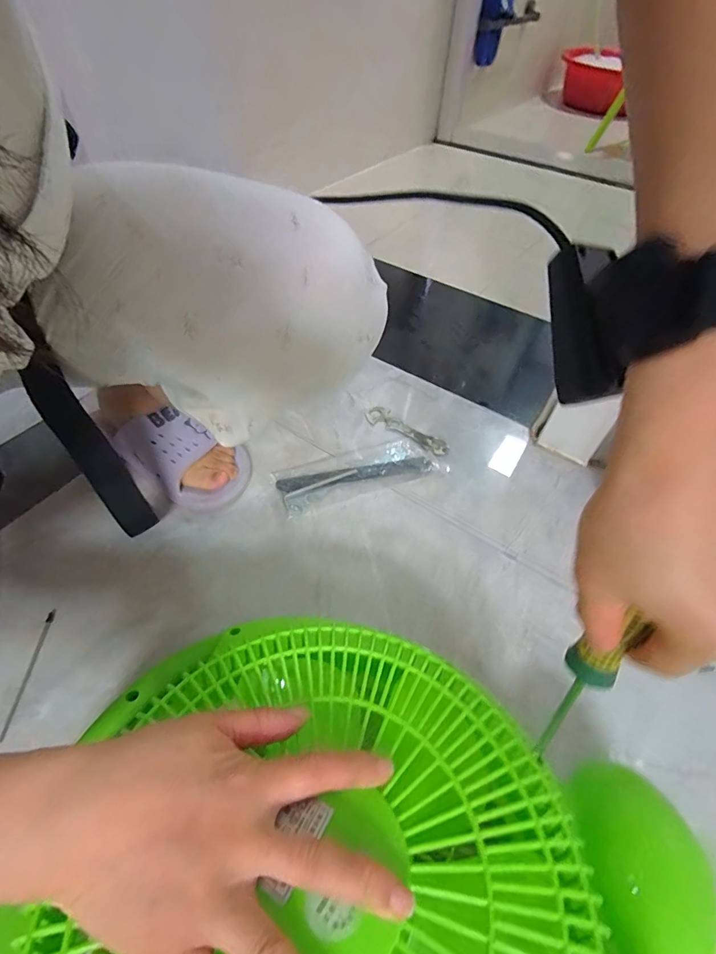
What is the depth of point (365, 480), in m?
0.532
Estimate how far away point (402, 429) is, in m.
0.591
